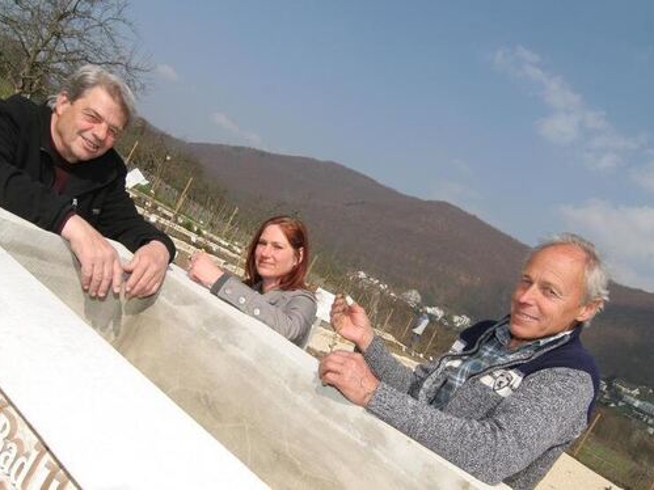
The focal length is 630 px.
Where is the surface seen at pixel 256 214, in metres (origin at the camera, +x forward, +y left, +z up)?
(33.76, 3.77, 1.64)

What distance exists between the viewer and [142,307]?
7.71 feet

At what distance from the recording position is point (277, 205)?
29.0 m

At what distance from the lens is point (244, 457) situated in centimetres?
206

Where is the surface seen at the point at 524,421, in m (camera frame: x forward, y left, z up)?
(1.48, -0.47, -0.42)

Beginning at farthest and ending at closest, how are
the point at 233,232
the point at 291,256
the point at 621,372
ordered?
the point at 621,372 > the point at 233,232 > the point at 291,256

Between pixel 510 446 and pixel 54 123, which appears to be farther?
pixel 54 123

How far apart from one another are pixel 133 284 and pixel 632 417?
45.2 meters

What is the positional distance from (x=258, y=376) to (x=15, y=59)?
2162 cm

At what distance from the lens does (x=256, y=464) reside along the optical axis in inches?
79.4

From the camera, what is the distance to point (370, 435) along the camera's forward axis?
1.69 m

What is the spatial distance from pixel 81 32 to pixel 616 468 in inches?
841

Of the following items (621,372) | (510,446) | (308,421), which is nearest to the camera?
(510,446)

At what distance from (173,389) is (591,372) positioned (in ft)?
4.62

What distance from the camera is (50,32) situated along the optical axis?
1970 cm

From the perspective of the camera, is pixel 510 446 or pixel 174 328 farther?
pixel 174 328

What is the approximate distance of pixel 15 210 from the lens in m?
1.97

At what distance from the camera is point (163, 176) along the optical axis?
29.9 meters

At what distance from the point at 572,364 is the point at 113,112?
1.70 meters

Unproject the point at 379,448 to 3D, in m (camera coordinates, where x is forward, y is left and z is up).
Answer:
(1.68, -0.14, -0.54)

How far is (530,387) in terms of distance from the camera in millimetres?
1581

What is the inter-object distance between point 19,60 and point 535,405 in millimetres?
22496
